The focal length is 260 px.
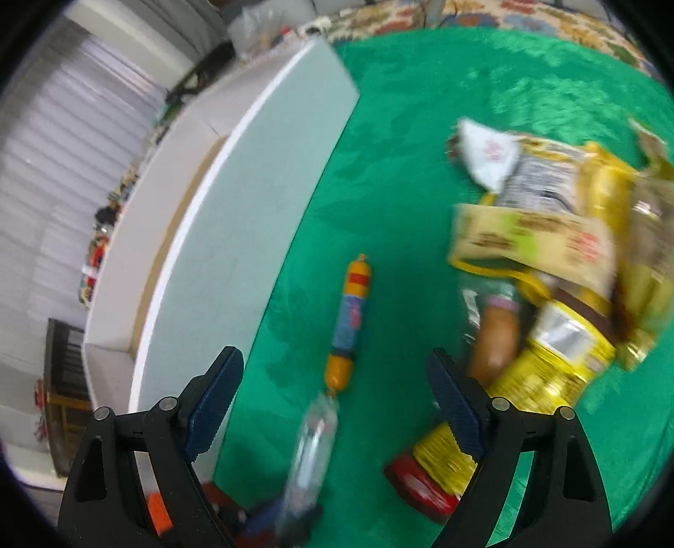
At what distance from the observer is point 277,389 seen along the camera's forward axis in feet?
0.63

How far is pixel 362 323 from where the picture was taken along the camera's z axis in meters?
0.18

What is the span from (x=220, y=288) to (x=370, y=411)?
129 millimetres

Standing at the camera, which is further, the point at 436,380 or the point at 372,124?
the point at 372,124

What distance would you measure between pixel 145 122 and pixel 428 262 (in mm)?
3142

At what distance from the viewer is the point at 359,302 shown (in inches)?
6.85

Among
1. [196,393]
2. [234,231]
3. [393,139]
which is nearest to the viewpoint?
[196,393]

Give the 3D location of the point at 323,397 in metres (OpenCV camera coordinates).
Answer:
(-0.007, 0.082, 0.168)

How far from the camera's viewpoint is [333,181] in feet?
0.77

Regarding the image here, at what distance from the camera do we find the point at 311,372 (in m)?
0.18

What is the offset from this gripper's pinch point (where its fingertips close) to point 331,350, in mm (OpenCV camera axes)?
(-2, 11, 41)

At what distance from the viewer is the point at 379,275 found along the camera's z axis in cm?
18.4

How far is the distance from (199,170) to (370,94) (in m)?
0.30

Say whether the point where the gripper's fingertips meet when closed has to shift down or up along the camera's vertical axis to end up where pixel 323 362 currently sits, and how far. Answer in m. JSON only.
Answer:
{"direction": "down", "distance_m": 0.024}

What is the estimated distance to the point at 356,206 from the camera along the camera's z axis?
0.700 feet

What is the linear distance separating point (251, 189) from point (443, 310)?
150 mm

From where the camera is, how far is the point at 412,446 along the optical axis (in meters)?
0.13

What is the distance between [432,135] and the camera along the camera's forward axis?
199 mm

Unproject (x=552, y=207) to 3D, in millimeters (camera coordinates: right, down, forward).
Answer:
(133, -43, 112)

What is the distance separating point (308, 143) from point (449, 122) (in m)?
0.14

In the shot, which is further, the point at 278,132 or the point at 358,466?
the point at 278,132

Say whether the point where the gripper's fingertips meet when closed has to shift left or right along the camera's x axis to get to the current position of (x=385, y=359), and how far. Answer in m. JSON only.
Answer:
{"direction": "right", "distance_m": 0.033}

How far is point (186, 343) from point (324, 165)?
19.1cm

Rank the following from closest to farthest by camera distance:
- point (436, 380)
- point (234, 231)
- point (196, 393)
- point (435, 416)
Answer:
point (196, 393) → point (436, 380) → point (435, 416) → point (234, 231)

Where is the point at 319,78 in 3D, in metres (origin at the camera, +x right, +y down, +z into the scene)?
(-0.013, -0.181, 0.184)

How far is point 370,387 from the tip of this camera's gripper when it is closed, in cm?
5.2

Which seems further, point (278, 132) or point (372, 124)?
point (372, 124)
